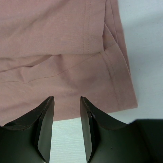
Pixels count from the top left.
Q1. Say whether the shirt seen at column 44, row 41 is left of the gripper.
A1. yes

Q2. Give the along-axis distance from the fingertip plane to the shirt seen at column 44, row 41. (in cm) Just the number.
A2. 9

